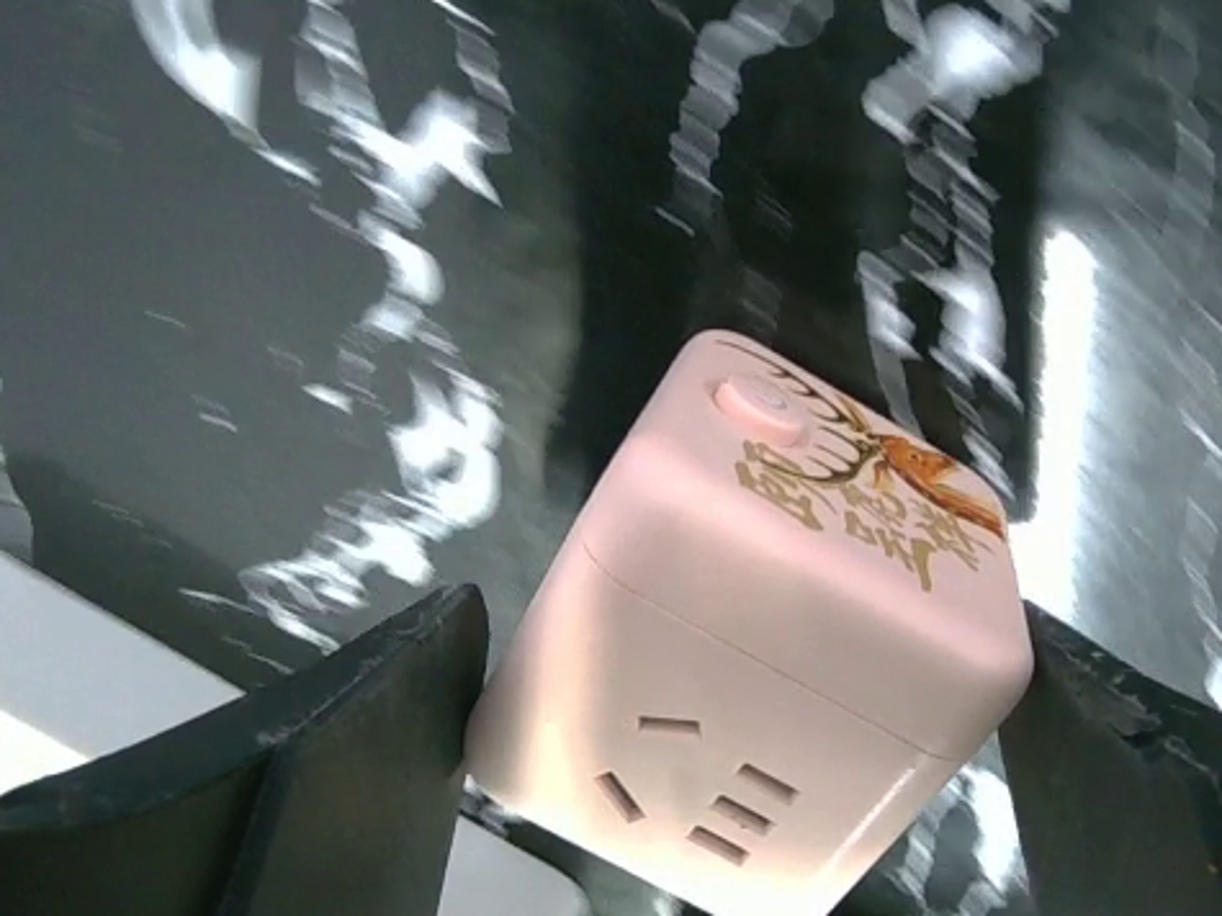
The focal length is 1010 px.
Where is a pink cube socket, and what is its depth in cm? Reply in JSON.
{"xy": [801, 605], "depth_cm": 11.1}
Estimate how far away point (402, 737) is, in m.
0.109
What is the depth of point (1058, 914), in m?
0.115
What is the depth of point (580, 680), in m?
0.117
